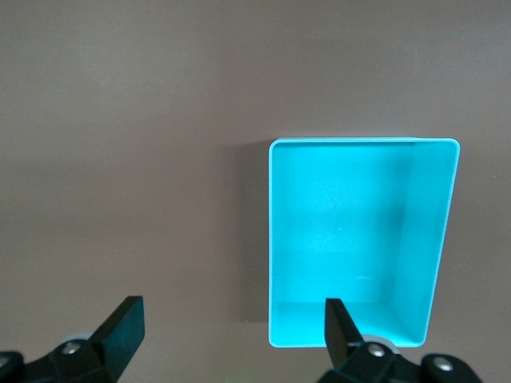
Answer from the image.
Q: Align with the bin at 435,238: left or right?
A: right
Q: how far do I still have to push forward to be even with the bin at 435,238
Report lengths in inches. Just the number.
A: 10.5
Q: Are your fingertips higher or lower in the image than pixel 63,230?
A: lower
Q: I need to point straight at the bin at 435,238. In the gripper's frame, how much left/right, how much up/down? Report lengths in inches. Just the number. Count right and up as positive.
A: 10.5, -1.5
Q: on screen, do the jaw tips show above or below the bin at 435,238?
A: below
